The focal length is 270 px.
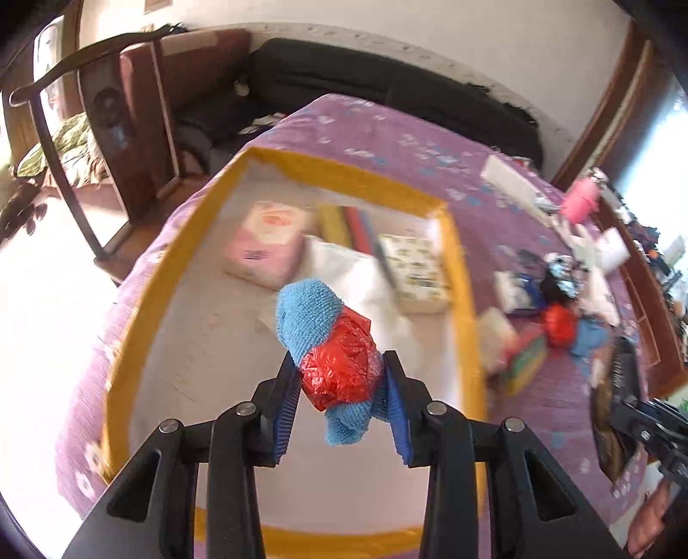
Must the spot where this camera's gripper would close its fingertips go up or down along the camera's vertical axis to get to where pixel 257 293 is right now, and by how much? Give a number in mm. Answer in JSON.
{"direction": "up", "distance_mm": 32}

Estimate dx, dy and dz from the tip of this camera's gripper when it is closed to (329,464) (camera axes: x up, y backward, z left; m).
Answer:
(-0.079, -0.015, 0.008)

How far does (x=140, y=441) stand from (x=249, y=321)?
0.398ft

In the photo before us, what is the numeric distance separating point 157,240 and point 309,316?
20.7 cm

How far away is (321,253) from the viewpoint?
20.8 centimetres

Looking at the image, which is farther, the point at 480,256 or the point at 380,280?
the point at 480,256

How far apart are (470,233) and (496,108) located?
4.629ft

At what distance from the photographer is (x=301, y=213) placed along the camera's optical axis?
0.224m

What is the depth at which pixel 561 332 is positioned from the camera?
0.762ft

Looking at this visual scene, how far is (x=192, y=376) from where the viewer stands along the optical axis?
0.493ft

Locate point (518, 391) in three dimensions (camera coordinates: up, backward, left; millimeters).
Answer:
(-102, -207, -176)

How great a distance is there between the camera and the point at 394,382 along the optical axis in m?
0.092

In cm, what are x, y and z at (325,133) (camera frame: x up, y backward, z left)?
(26.3, -39.3, 2.9)

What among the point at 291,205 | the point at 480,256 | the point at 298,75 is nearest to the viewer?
the point at 291,205

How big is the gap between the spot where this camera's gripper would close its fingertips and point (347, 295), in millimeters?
72

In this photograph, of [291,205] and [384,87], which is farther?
[384,87]

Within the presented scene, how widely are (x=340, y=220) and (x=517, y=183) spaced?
20.98 inches

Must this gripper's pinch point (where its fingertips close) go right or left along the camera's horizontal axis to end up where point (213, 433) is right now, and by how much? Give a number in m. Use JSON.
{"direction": "left", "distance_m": 0.037}

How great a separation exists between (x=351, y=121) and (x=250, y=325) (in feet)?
1.509

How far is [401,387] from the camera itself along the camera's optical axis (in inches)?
3.49

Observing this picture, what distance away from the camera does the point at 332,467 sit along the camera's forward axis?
144 mm

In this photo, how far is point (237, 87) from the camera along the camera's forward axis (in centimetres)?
109.0

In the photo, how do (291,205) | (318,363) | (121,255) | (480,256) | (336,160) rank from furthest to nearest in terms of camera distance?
(121,255) → (336,160) → (480,256) → (291,205) → (318,363)

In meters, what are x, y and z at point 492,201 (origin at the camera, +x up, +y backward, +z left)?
(0.158, -0.404, -0.269)

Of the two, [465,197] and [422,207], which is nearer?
[422,207]

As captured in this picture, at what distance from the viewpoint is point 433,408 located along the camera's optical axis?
7.6 cm

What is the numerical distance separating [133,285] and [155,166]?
2.785ft
